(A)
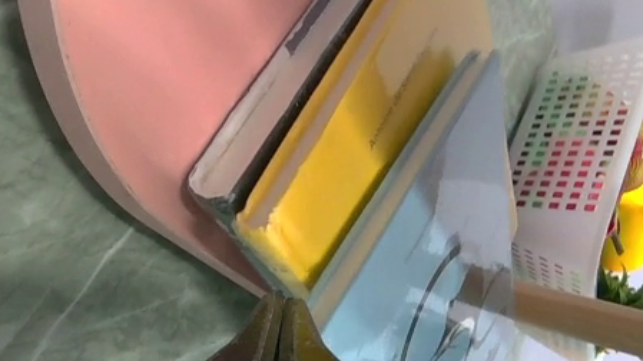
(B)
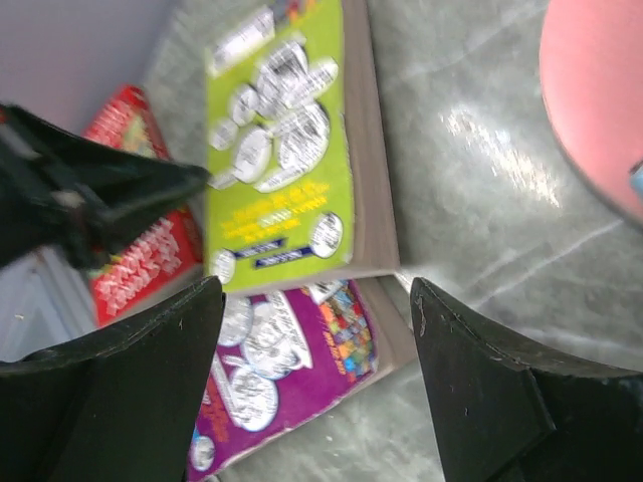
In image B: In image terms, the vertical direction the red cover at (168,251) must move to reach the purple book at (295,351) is down.
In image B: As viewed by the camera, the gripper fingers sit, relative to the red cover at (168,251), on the right.
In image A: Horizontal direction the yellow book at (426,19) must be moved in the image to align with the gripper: left.
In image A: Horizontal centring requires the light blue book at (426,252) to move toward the left.
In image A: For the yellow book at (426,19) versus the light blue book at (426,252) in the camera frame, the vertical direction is up.
